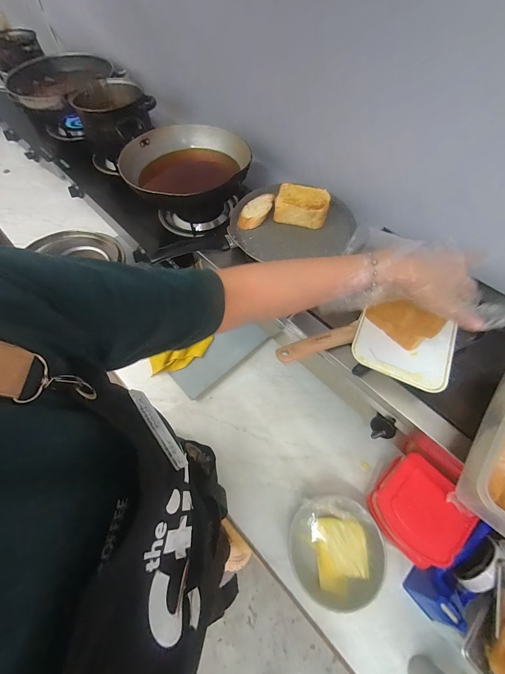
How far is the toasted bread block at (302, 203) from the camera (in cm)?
64.6
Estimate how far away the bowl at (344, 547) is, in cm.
47.1
